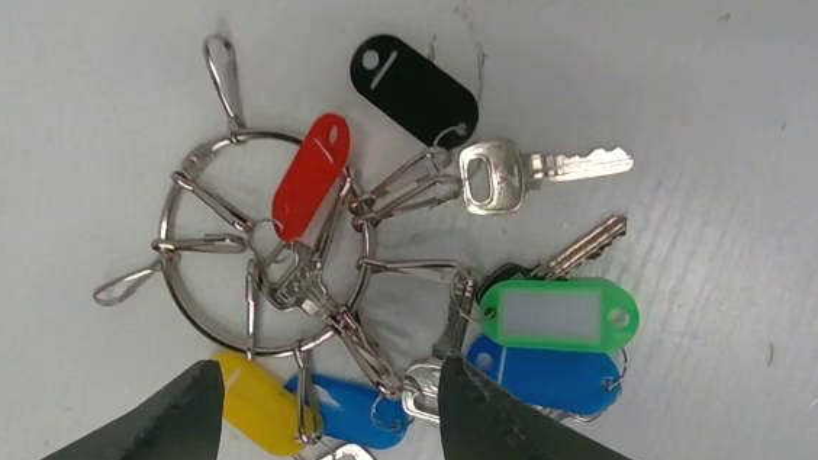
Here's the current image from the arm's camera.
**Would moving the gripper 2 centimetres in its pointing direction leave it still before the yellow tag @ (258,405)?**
Yes

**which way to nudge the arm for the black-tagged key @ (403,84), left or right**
Right

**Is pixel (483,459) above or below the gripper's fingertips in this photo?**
Below

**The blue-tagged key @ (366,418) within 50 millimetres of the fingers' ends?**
No

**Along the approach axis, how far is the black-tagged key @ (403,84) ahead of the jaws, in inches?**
4.1 inches

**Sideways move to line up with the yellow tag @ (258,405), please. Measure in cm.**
2.7 centimetres to the left

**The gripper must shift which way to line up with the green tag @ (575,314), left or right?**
Right

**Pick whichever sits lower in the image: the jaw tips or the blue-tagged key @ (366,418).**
The blue-tagged key @ (366,418)

